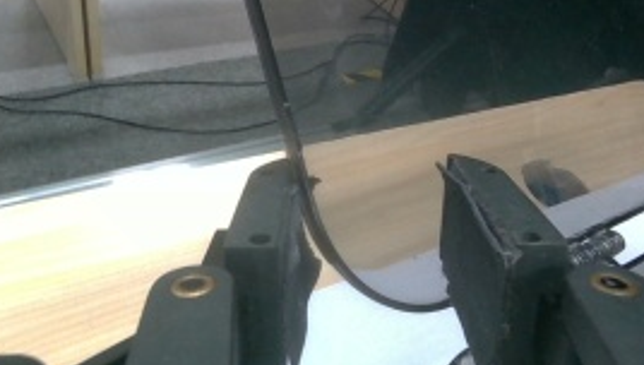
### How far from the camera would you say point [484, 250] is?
3.2 in, roughly.

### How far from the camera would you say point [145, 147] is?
48.3 in, roughly.

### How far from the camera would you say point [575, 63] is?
6.8 in, roughly.

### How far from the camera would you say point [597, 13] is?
7.1 in, roughly.

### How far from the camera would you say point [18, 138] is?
45.4 in, roughly.

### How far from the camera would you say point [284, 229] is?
3.2 in, roughly.

